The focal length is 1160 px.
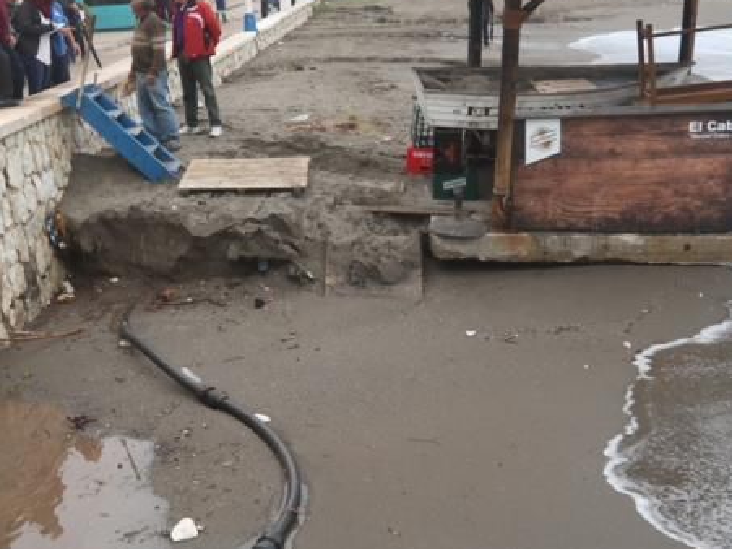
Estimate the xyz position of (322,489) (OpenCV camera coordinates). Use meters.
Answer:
(-0.26, 1.24, 6.67)

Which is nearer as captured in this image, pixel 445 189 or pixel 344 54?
pixel 445 189

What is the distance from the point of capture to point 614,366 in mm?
8627

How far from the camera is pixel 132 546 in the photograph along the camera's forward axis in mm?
6175

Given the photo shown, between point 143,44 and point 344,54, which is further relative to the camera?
point 344,54

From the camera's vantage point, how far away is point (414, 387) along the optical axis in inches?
326

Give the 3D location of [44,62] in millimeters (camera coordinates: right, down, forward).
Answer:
(-3595, -2375, 12668)

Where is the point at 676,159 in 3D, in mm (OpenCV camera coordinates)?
(2778, -1033, 10850)

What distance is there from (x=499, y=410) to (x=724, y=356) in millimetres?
1949

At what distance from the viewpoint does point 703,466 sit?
6886 mm

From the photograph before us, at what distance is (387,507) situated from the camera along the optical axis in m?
6.43

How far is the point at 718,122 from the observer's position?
10.8 metres

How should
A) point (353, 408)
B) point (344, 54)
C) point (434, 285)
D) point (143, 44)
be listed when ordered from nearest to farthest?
point (353, 408) → point (434, 285) → point (143, 44) → point (344, 54)

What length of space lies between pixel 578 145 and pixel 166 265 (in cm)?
394

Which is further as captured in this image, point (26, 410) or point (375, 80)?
point (375, 80)

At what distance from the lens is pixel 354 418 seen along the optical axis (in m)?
7.73

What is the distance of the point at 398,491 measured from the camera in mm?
6637

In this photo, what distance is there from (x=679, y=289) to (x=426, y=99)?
2.95 metres

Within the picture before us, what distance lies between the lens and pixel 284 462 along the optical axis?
6831 millimetres

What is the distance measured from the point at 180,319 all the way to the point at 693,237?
4720 mm

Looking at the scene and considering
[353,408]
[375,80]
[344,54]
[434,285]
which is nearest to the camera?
[353,408]

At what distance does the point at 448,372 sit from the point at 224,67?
48.9 ft

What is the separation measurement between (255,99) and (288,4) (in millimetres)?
34784
